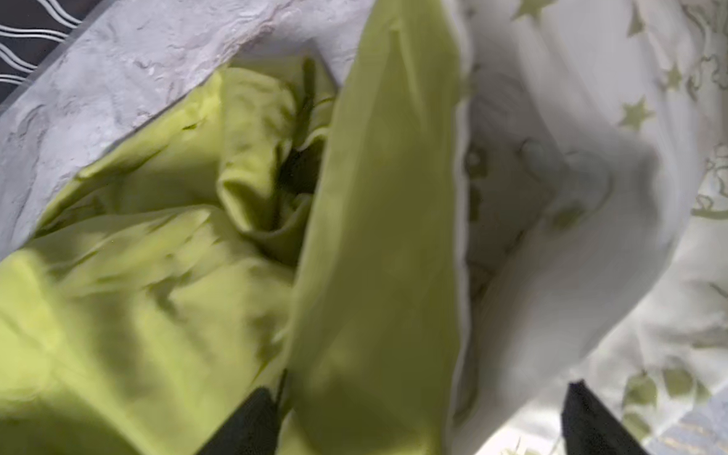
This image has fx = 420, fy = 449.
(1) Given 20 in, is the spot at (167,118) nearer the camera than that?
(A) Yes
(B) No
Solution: A
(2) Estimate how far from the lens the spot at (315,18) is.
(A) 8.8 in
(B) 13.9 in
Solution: A
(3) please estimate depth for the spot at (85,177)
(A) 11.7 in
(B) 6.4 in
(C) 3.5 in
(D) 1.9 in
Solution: A
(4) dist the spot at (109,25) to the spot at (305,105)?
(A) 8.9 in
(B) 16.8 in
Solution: A
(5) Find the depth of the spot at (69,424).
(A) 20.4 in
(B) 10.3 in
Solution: B
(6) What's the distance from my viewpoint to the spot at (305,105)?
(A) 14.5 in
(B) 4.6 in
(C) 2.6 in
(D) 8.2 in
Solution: D
